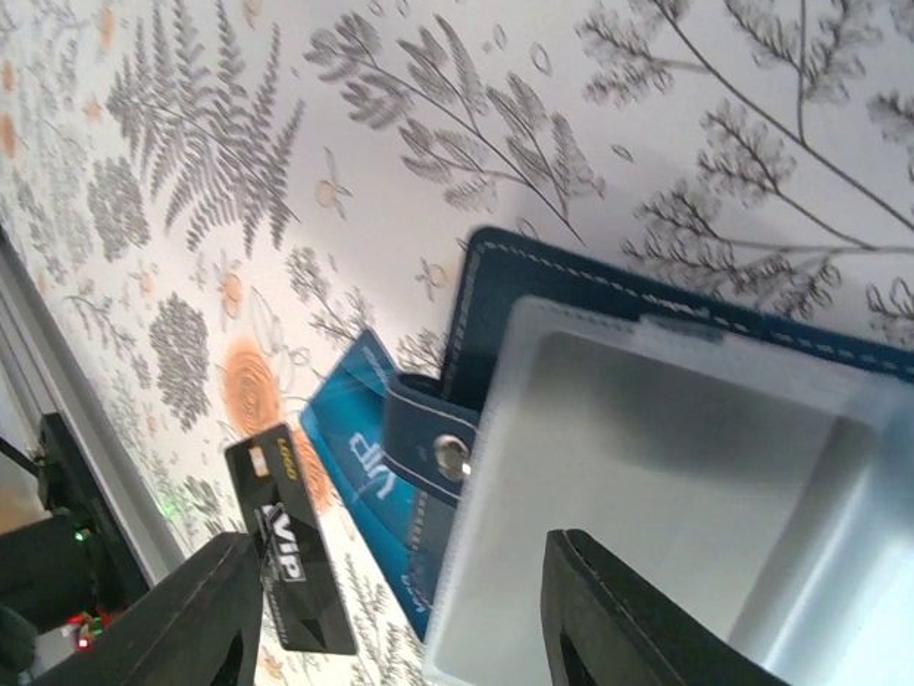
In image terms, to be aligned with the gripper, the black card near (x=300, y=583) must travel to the right.
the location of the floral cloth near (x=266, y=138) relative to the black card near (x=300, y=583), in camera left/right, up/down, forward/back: 1 cm to the left, 16 cm up and 2 cm back
